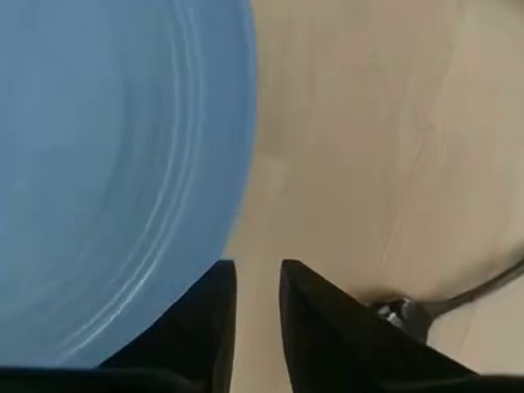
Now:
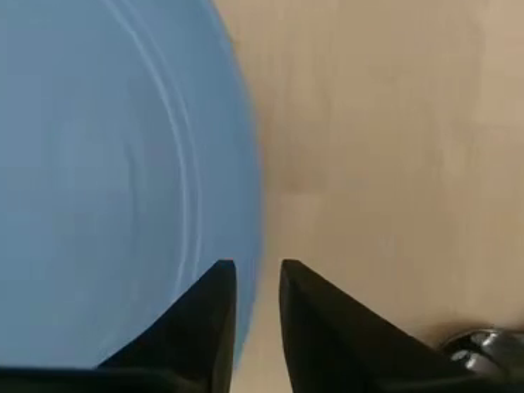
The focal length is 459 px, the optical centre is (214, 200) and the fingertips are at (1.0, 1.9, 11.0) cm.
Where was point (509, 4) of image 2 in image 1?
[478, 28]
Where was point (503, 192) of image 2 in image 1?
[438, 188]
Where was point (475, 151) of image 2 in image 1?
[424, 150]
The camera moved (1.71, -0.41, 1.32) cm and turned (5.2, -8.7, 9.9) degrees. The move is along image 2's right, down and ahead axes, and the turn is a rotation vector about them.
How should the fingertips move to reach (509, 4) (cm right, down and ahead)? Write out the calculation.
Same point in image 1: (478, 28)
Lens distortion: small
Corrected for the turn = (478, 28) rotated by (-5.2, 8.7, -9.9) degrees = (534, 8)
Parallax in x = 534 - 509 = 25 px
Pixels from centre = 534 - 214 = 320 px
Depth = (focal length * move right - pixels from centre * move ahead) / parallax = (459 * 1.71 - 320 * 1.32) / 25 = (784.89 - 422.4) / 25 = 362.49 / 25 = 14.5 cm
Right of the camera = (x - centre x) * depth / focal length = (509 - 214) * 14.5 / 459 = 9.3 cm
Down from the camera = (y - centre y) * depth / focal length = (4 - 200) * 14.5 / 459 = -6.2 cm
Offset = (right, down, depth) - fingertips = (9.3, -6.2, 14.5) - (1.0, 1.9, 11.0) = (8.3, -8.1, 3.5) cm
Between the fingers? no
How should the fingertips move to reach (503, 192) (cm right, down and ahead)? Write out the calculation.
Same point in image 1: (438, 188)
Lens distortion: small
Corrected for the turn = (438, 188) rotated by (-5.2, 8.7, -9.9) degrees = (529, 182)
Parallax in x = 529 - 503 = 26 px
Pixels from centre = 529 - 214 = 315 px
Depth = (focal length * move right - pixels from centre * move ahead) / parallax = (459 * 1.71 - 315 * 1.32) / 26 = (784.89 - 415.8) / 26 = 369.09 / 26 = 14.2 cm
Right of the camera = (x - centre x) * depth / focal length = (503 - 214) * 14.2 / 459 = 8.9 cm
Down from the camera = (y - centre y) * depth / focal length = (192 - 200) * 14.2 / 459 = -0.2 cm
Offset = (right, down, depth) - fingertips = (8.9, -0.2, 14.2) - (1.0, 1.9, 11.0) = (7.9, -2.1, 3.2) cm
Between the fingers? no
